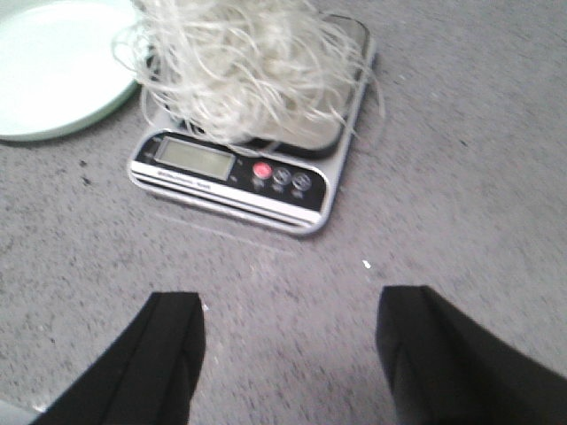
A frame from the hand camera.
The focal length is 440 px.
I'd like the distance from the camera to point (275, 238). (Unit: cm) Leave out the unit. 31.0
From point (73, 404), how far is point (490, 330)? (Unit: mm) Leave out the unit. 270
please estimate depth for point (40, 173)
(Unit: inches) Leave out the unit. 13.3
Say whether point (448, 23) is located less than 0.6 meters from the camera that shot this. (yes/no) yes
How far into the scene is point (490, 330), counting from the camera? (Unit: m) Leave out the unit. 0.279
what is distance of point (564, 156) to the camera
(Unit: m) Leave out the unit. 0.348
